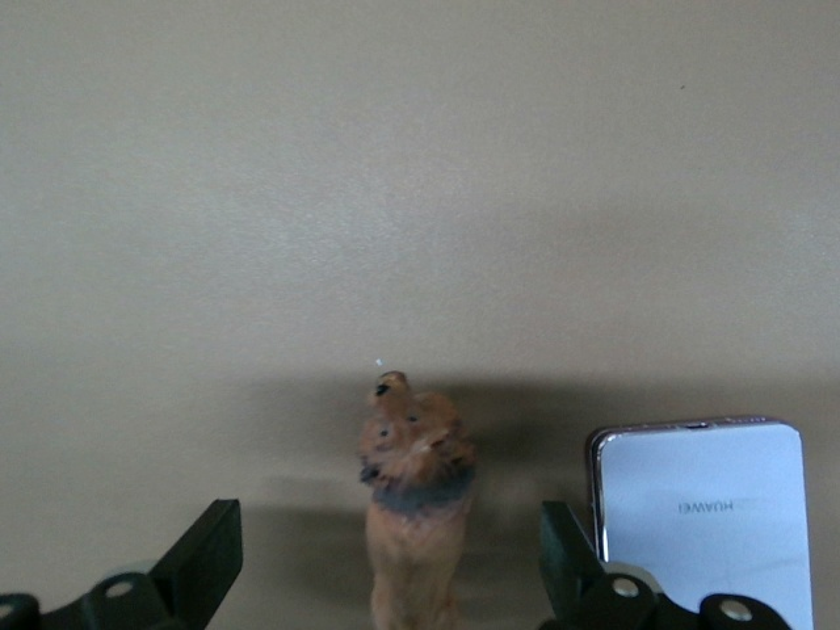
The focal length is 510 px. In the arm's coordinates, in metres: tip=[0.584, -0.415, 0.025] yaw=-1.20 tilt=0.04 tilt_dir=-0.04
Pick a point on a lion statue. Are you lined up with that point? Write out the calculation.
Lion statue: pixel (416, 526)
Going straight down, the gripper lands at: (392, 513)
Error right in the image ≈ 0.008 m
Error up in the image ≈ 0.005 m, after correcting for the viewing angle (in raw pixels, the point is below the landing spot)
Image right, in the arm's axes = (cos(yaw), sin(yaw)) = (cos(-1.20), sin(-1.20)) = (0.362, -0.932)
Image up, in the arm's axes = (-sin(yaw), cos(yaw)) = (0.932, 0.362)
Move = error right × image right + error up × image up = 0.008 × (0.362, -0.932) + 0.005 × (0.932, 0.362) = (0.008, -0.006) m
Target = tip + move = (0.584, -0.415) + (0.008, -0.006) = (0.592, -0.421) m
Distance to move = √(0.008² + (-0.006)²) = 0.010 m
Lined up (within 0.02 m)? 0.010 < 0.02, so yes
